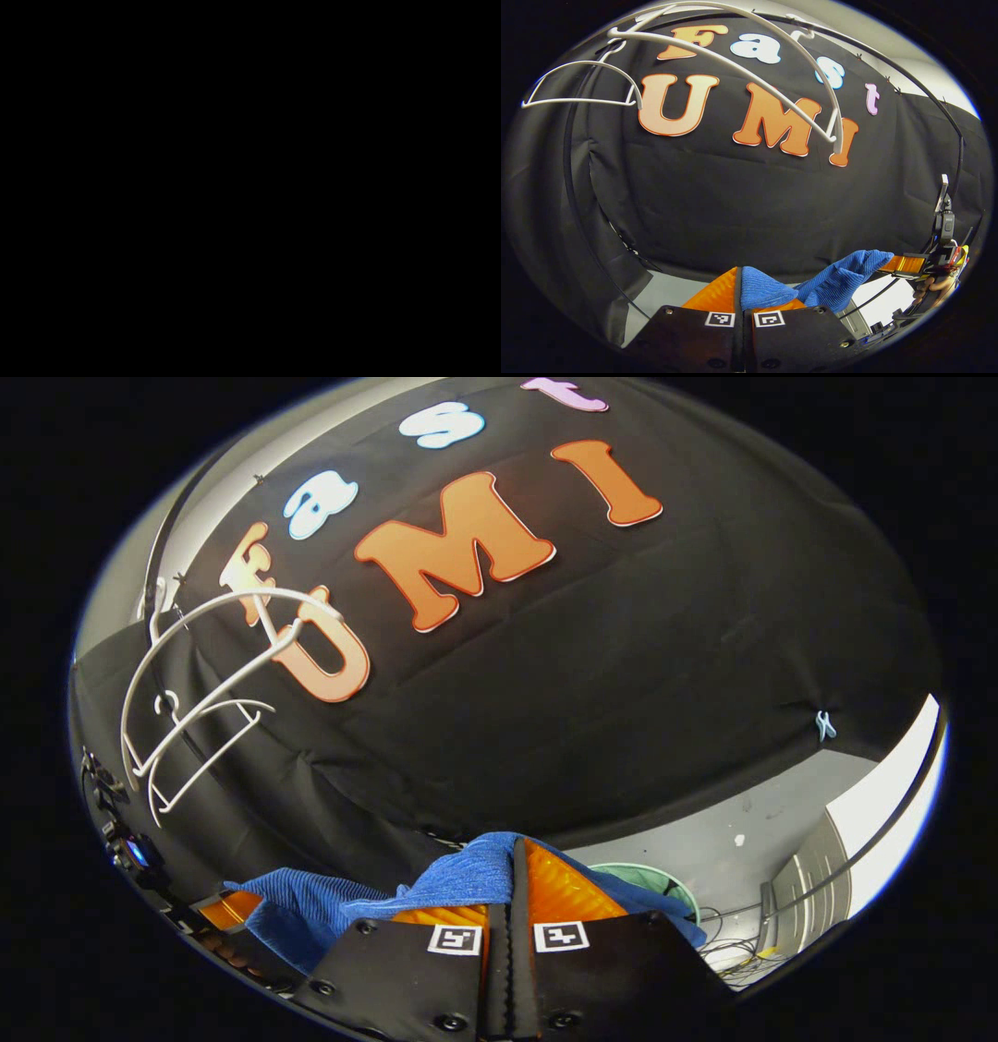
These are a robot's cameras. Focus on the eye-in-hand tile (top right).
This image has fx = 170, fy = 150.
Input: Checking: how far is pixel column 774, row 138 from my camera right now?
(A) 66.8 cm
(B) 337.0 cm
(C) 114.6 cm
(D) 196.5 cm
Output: (A)
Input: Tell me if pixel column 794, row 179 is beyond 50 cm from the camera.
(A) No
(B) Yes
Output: (B)
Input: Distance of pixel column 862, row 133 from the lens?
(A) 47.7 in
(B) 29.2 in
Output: (B)
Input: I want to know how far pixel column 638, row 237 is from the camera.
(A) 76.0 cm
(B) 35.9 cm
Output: (A)
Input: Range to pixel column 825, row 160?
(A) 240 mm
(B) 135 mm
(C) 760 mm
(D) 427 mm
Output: (C)
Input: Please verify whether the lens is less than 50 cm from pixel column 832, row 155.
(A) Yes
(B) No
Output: (B)
